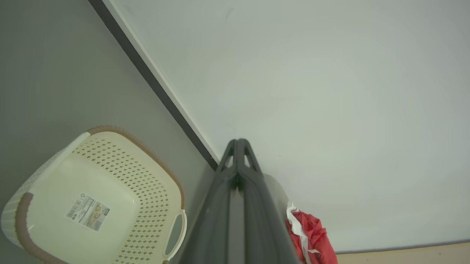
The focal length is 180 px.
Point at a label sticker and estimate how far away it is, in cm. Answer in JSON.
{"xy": [89, 211], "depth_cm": 37.9}
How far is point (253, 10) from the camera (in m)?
0.444
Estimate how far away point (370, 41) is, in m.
0.461
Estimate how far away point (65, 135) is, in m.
0.375
